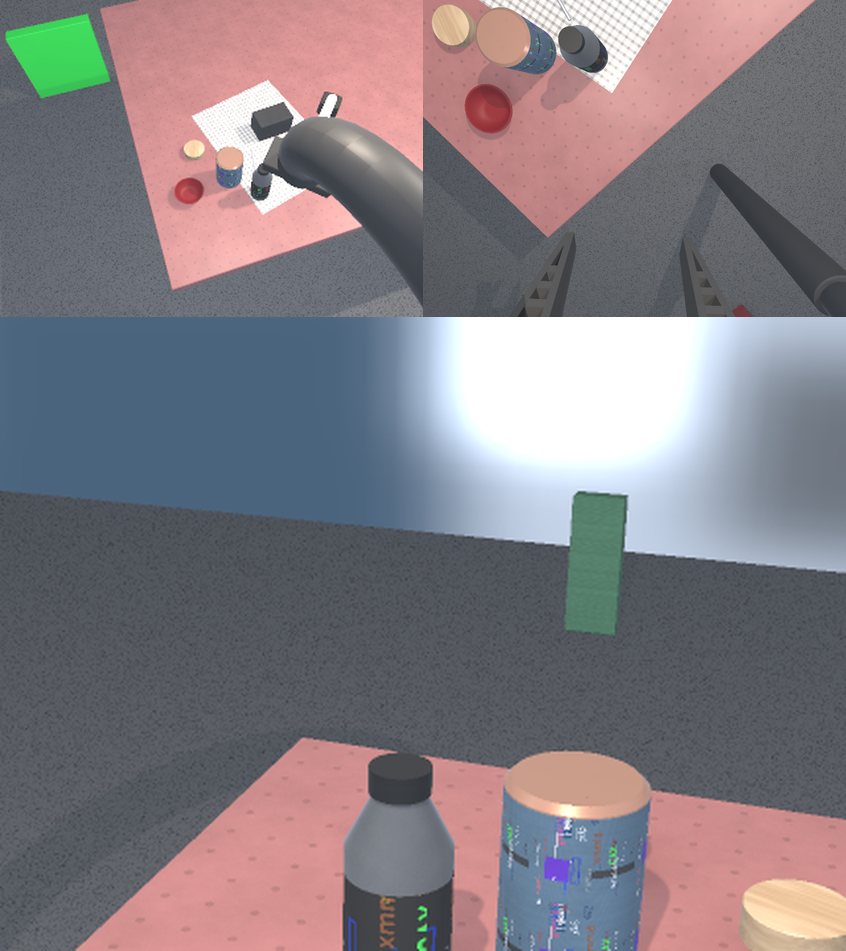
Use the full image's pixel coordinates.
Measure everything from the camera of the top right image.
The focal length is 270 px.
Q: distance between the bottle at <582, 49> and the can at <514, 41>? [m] About 0.093 m.
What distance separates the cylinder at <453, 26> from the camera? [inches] About 17.3 in.
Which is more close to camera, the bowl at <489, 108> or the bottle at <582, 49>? The bottle.
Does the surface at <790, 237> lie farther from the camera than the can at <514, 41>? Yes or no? Yes.
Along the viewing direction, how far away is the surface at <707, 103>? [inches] About 51.9 in.
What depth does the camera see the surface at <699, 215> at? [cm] About 144.0 cm.
